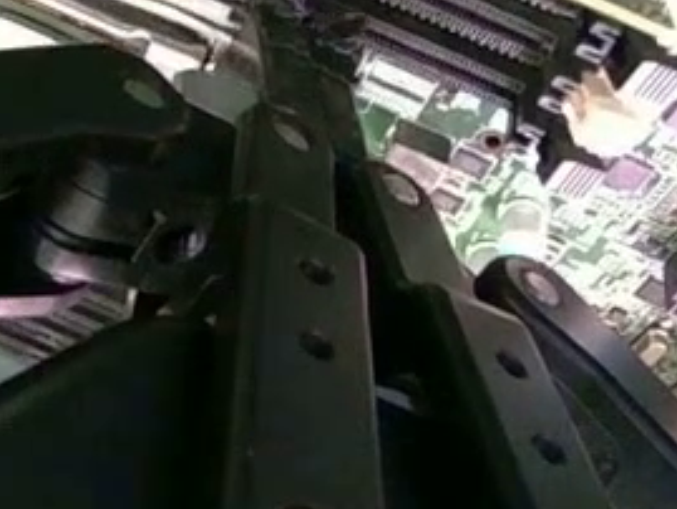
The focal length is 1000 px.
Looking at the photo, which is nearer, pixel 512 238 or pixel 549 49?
pixel 549 49

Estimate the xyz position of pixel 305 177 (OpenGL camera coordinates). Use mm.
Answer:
(-4, 9, -111)

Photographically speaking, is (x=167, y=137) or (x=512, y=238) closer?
(x=167, y=137)

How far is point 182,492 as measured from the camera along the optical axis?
0.07m

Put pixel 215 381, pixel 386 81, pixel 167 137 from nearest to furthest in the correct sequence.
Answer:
pixel 215 381
pixel 167 137
pixel 386 81

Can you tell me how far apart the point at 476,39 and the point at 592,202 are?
3.8cm

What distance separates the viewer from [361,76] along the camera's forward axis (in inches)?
6.51

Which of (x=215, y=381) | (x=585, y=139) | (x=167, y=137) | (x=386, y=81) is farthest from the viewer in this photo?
(x=386, y=81)

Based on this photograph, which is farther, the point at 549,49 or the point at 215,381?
the point at 549,49

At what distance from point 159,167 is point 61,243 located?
0.01 meters

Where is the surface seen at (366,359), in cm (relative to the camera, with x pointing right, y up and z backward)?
(0.2, -0.8, -8.5)

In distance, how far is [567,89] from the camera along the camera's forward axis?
14.4cm

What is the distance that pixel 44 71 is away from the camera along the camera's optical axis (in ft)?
0.34

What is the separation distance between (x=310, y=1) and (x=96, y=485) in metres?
0.10

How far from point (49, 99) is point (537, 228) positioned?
0.10m

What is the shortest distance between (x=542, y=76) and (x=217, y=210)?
2.47 inches

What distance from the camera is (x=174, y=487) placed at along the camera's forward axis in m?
0.07

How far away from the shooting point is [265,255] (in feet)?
0.29

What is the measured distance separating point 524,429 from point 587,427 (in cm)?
2.7

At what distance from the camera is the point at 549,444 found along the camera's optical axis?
88 mm

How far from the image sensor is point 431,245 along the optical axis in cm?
11.9

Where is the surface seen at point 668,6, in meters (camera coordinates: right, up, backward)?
(0.041, 0.031, -0.126)

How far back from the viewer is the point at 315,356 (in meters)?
0.08
